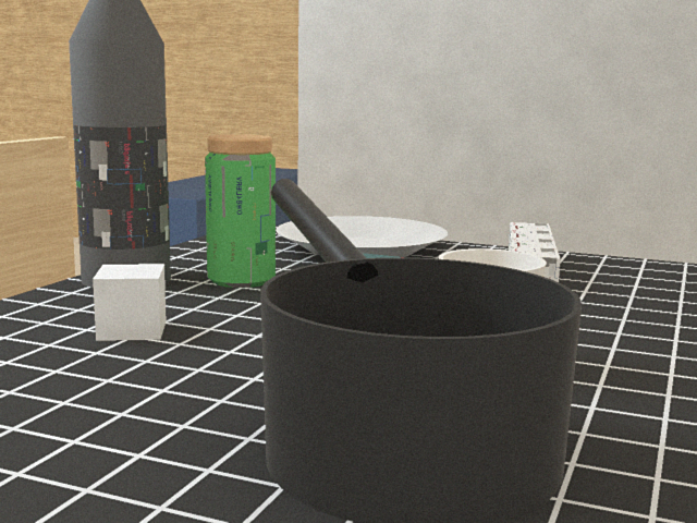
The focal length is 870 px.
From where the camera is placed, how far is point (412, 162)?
1304 millimetres

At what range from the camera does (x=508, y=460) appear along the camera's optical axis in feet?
1.338

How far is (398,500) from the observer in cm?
40.4

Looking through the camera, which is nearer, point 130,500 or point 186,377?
point 130,500

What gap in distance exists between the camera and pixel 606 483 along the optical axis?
45.7cm

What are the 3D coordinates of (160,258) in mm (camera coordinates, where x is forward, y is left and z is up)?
(852, 185, 3)

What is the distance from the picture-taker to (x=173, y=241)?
7.913 ft

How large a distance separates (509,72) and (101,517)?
962 mm

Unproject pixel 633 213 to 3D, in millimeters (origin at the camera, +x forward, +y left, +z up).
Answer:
(1197, -393, 67)

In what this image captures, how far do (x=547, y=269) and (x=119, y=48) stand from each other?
450mm

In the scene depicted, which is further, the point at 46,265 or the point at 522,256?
the point at 46,265

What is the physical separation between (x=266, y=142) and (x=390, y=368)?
0.481 metres

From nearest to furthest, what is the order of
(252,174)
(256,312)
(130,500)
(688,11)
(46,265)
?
(130,500), (256,312), (252,174), (688,11), (46,265)

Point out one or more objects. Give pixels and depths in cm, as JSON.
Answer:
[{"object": "jar", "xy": [240, 210], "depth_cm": 82.7}, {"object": "plate", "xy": [376, 234], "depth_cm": 109.7}, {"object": "pot", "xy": [412, 393], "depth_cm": 39.0}, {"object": "cube", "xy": [130, 302], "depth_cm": 67.6}]

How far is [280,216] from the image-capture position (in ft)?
9.332

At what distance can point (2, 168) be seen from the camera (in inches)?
47.06

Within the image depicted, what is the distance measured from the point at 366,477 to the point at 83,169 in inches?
20.58

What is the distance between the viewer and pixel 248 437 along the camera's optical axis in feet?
1.660
